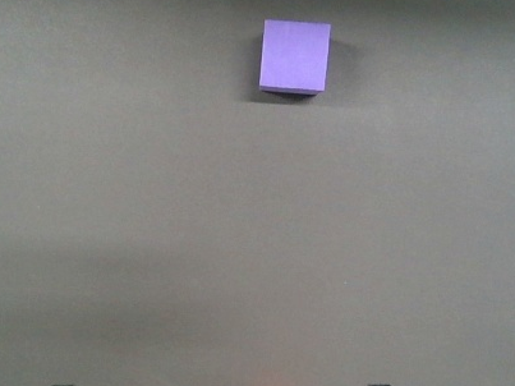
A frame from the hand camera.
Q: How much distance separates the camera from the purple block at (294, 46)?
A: around 46 centimetres
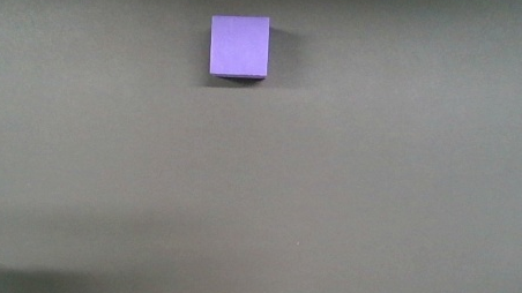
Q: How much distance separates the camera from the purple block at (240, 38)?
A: around 48 centimetres
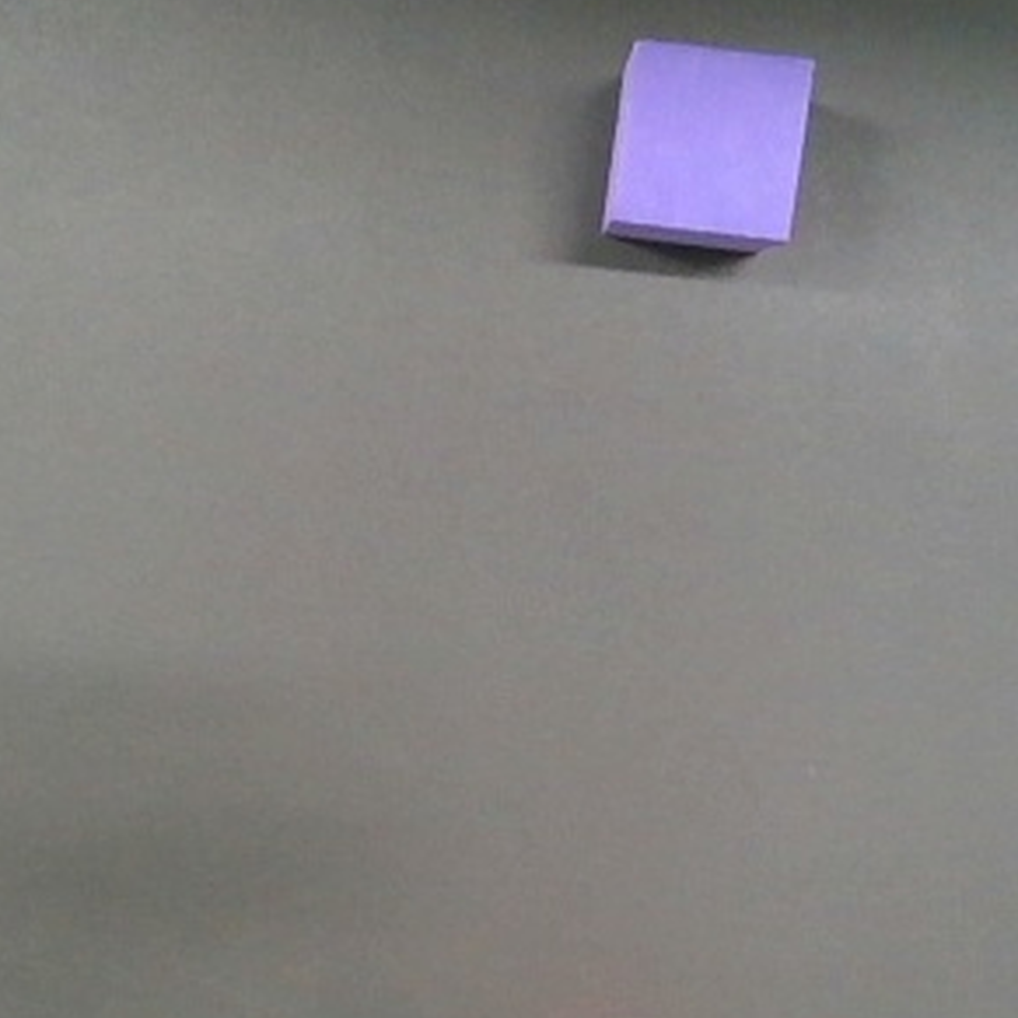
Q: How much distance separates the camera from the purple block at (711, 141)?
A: around 46 centimetres
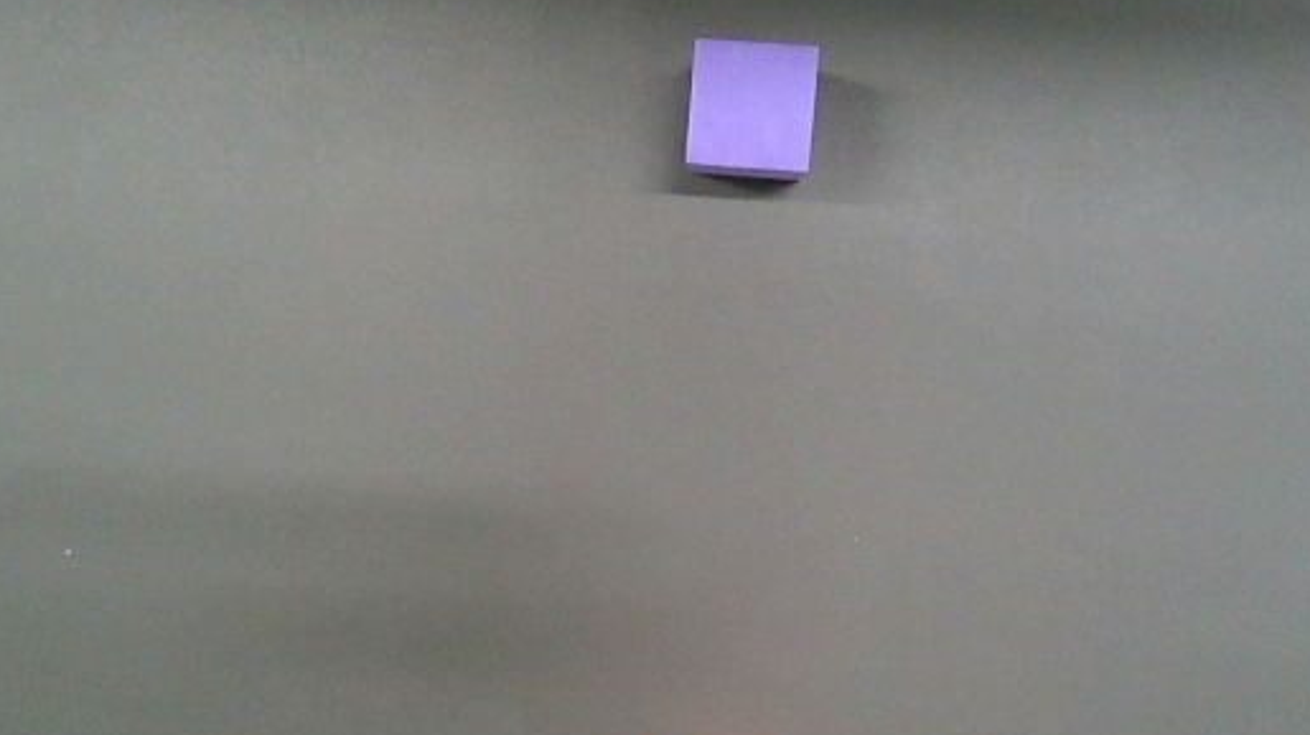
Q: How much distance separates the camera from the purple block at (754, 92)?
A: around 49 centimetres
